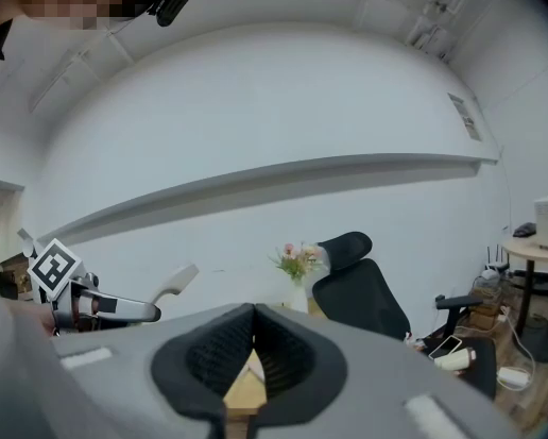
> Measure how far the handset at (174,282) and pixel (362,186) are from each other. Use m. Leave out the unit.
1.150
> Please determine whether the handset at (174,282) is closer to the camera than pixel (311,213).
yes
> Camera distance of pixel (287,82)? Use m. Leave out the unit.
0.885
